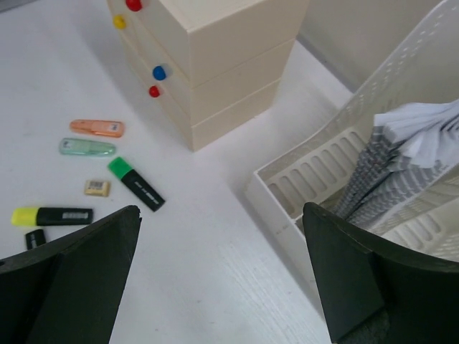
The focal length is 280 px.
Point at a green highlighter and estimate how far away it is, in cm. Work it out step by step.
Position in the image: (137, 184)
Endpoints: (113, 160), (160, 207)
Apparent span = sqrt((160 - 113)^2 + (207 - 160)^2) = 66 px
Actual span ≈ 10.6 cm
Depth = focal length * actual span / apparent span = 280 * 10.6 / 66 = 45.0 cm
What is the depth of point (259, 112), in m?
0.51
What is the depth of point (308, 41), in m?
0.61
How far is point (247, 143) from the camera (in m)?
0.49
